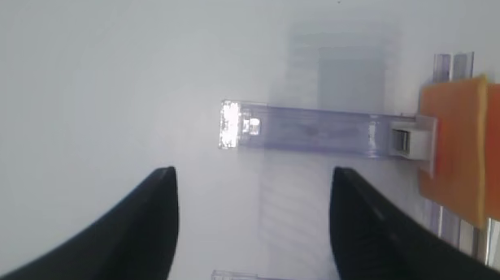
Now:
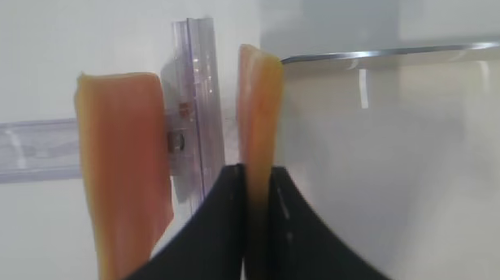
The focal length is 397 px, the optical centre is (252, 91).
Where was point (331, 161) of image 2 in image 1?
out of view
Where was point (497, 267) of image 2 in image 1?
out of view
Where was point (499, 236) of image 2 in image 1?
out of view
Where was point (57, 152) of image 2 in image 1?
[330, 133]
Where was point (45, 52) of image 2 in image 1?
[339, 61]
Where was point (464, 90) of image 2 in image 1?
out of view
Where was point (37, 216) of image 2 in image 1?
[304, 179]
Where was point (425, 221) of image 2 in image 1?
out of view
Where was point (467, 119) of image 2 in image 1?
out of view
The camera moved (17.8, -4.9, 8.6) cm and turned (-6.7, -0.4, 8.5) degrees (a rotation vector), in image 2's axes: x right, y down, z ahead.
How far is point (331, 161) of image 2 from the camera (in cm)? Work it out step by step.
In image 1: out of view, so can't triangulate
Estimated depth ≈ 22.7 cm
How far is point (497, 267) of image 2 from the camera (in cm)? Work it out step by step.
In image 1: out of view, so can't triangulate
Estimated depth ≈ 23.2 cm
